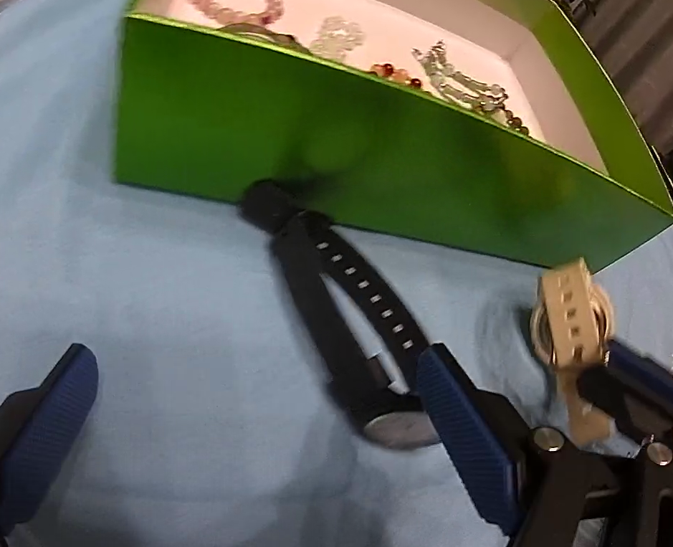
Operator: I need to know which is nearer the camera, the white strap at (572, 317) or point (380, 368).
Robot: point (380, 368)
